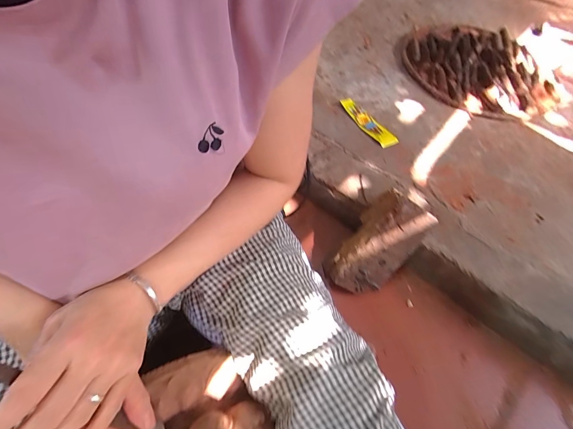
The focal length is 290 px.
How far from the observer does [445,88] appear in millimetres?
841

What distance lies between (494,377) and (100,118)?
0.70 metres

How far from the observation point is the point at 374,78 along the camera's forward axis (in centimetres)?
87.8

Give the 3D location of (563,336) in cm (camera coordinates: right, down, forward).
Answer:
(46.1, 20.3, 47.3)

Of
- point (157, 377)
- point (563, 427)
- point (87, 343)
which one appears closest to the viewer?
point (87, 343)

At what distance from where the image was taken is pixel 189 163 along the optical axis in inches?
7.86

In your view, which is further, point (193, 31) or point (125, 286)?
point (125, 286)

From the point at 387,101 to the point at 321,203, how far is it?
0.40 meters

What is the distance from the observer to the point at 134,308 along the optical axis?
27.5 centimetres

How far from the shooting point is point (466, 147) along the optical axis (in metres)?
0.72

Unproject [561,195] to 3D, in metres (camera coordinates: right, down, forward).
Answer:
(0.701, -0.049, 0.717)

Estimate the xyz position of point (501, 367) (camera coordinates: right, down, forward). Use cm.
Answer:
(40.1, 28.5, 53.1)

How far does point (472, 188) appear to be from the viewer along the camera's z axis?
26.81 inches

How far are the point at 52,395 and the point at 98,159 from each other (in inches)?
6.84

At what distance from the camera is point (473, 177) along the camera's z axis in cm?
70.0

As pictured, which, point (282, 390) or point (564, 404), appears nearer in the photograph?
point (282, 390)

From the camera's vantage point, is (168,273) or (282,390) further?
(282,390)

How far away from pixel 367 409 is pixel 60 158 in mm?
361

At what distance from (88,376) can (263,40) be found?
275mm

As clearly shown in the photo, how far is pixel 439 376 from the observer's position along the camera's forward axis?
529mm

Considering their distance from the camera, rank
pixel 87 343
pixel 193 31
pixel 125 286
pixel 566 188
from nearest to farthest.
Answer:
pixel 193 31, pixel 87 343, pixel 125 286, pixel 566 188

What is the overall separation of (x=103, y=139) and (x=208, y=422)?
29.4 centimetres

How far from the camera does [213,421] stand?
1.011ft
